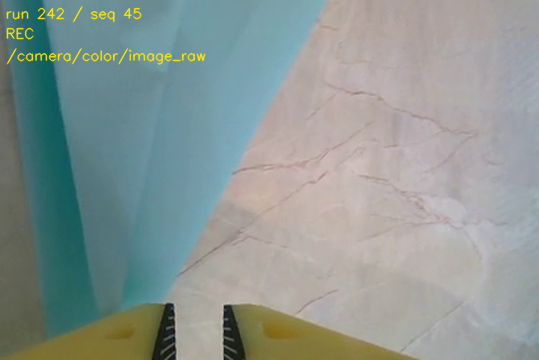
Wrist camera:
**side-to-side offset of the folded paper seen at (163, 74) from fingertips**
left by 7 mm

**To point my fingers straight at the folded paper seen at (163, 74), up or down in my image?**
up

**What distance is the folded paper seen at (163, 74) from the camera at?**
approximately 104 mm

